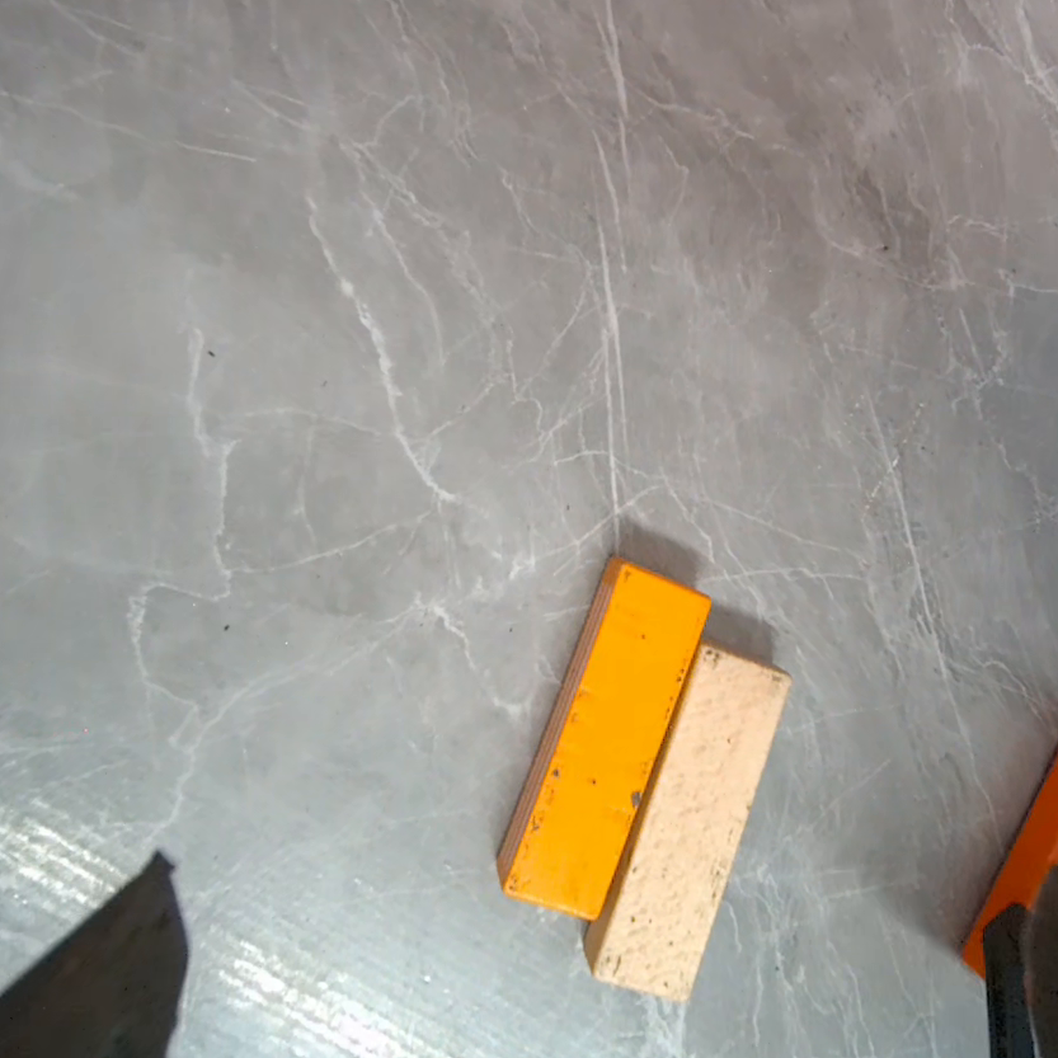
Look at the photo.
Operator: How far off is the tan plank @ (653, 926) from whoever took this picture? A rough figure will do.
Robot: 23 cm.
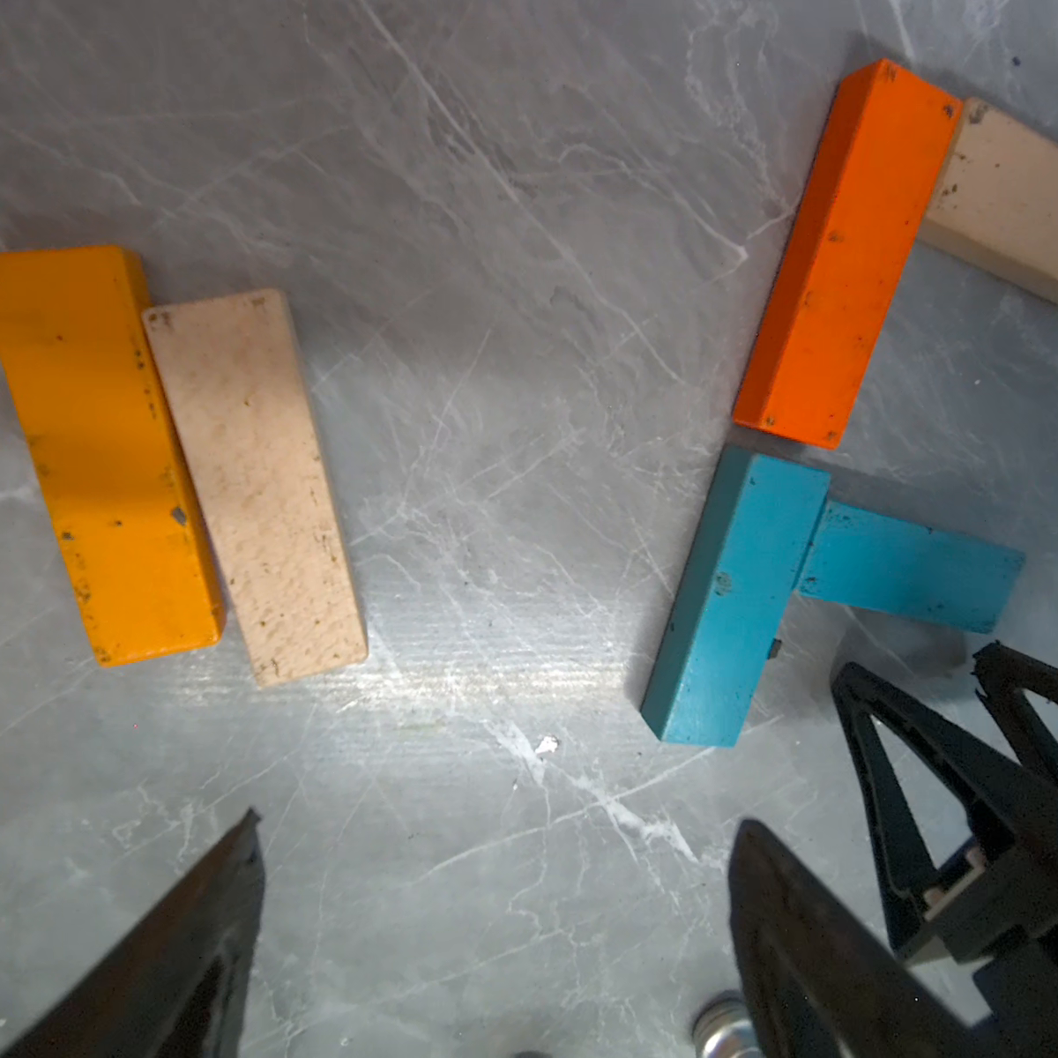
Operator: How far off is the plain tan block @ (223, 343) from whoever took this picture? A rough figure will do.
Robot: 13 cm.
